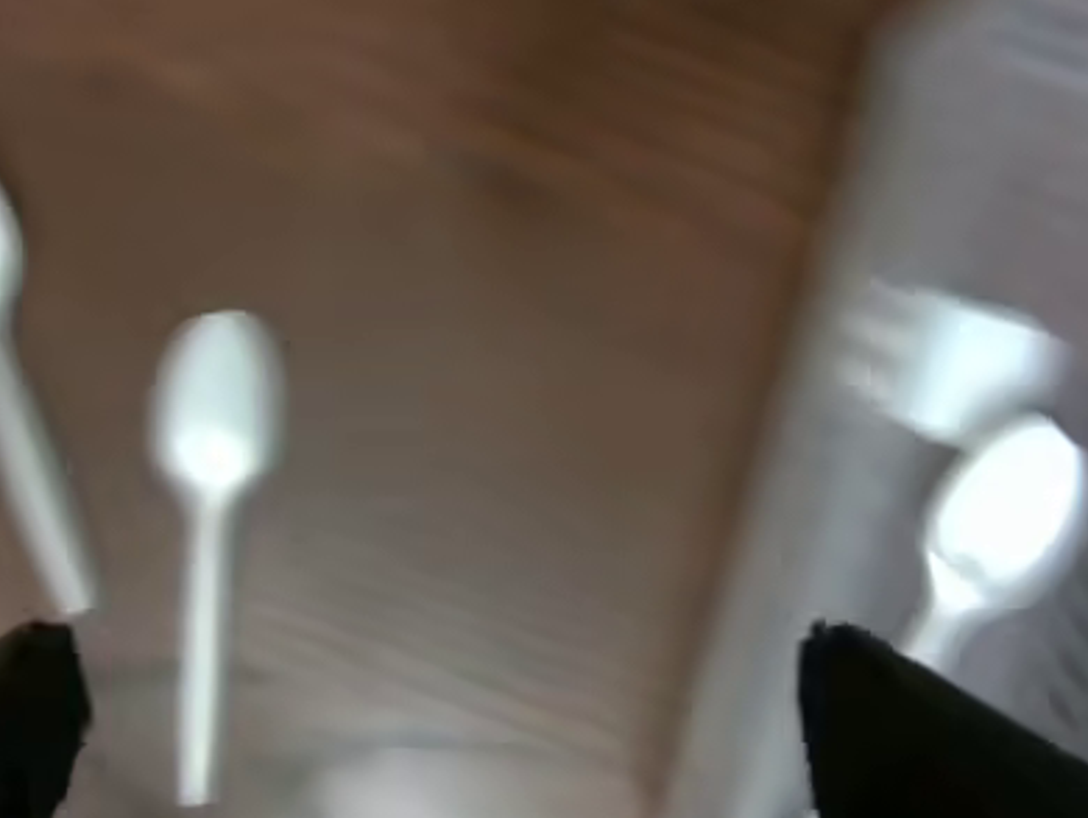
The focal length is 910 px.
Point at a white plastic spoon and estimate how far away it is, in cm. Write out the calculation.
Position in the image: (216, 411)
Edge pixels: (216, 314), (216, 780)
Size in pixels = 780 - 314 = 466 px
True size ≈ 16.2 cm
Distance = focal length × true size / size in pixels = 910 × 16.2 / 466 = 31.6 cm
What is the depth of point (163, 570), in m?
0.312
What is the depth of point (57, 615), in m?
0.314
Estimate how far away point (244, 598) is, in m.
0.312
